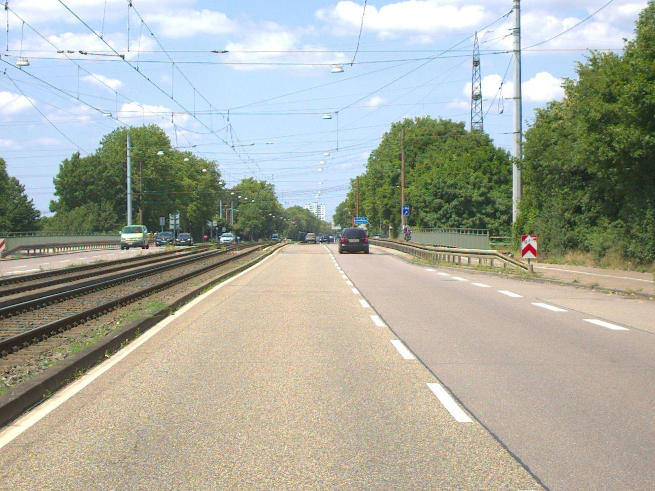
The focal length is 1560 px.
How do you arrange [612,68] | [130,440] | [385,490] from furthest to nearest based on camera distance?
[612,68] → [130,440] → [385,490]

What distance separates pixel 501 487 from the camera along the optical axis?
9.18 m

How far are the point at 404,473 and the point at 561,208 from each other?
180 ft

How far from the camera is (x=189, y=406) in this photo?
43.4 feet

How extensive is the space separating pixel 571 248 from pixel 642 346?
4126 cm

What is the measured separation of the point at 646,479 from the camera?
9.59 meters

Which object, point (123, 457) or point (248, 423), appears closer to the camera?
point (123, 457)

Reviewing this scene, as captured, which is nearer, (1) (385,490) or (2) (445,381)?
(1) (385,490)

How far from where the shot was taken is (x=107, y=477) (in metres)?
9.51

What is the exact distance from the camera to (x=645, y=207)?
52.3 meters

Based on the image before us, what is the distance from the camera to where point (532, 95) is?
244 ft

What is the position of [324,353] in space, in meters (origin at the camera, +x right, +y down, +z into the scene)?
(-0.03, 1.30, 18.85)

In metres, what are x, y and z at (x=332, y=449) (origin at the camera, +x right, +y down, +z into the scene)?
(0.04, 1.40, 10.78)

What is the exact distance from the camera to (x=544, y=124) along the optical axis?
70321 mm

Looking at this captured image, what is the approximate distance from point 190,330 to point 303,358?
4655 mm

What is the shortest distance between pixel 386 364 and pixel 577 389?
293 cm

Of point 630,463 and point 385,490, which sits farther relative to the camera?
point 630,463

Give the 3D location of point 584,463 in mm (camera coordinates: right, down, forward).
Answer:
(1680, 1415, 10231)

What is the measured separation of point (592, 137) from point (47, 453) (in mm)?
49040

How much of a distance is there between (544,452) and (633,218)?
47.7 meters

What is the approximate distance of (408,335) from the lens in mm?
22088

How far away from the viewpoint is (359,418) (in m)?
12.5

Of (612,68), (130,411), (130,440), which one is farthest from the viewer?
(612,68)
